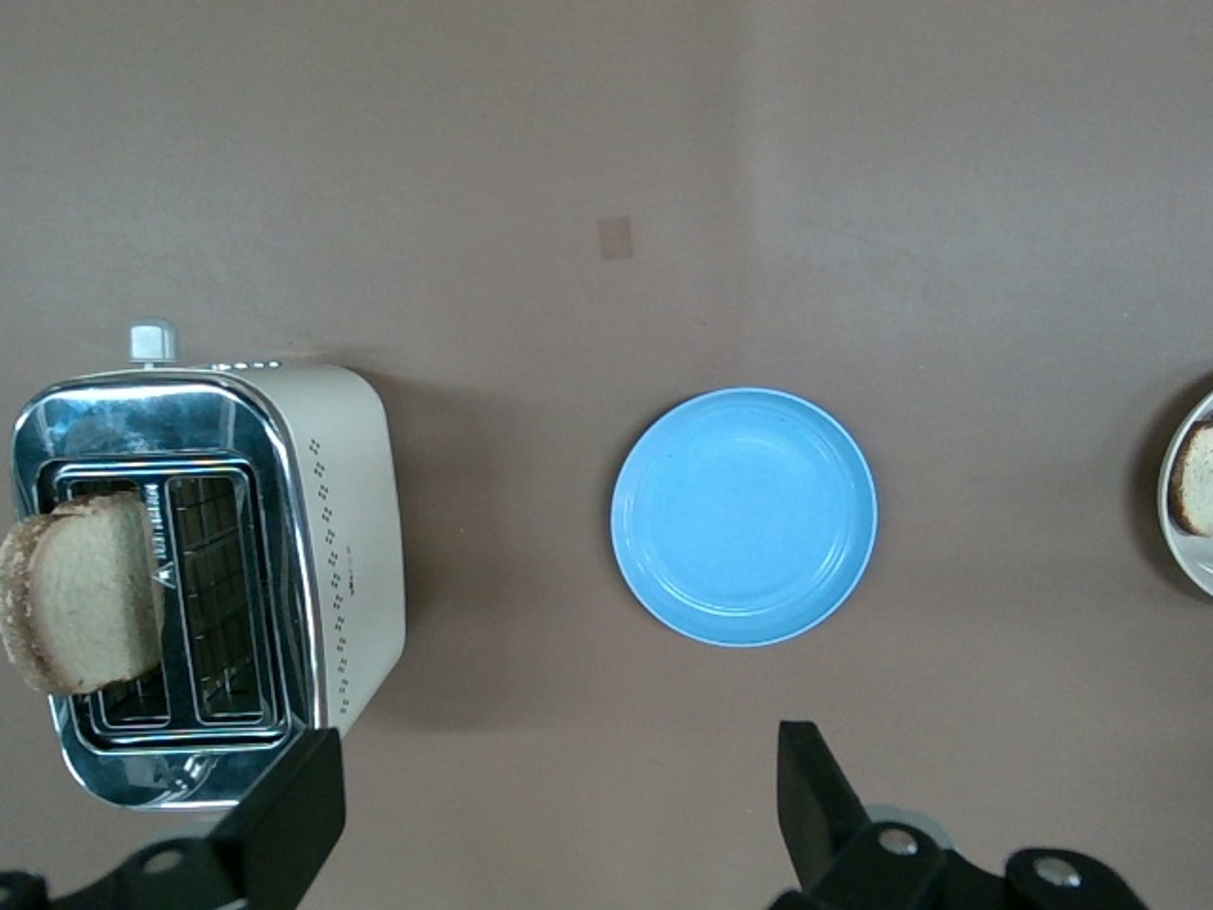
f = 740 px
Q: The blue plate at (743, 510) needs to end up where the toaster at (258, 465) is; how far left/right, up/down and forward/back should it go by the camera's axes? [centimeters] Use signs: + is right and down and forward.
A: -28.4, -3.5, -18.2
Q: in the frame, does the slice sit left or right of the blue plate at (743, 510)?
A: left
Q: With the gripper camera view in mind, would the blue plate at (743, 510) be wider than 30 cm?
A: No
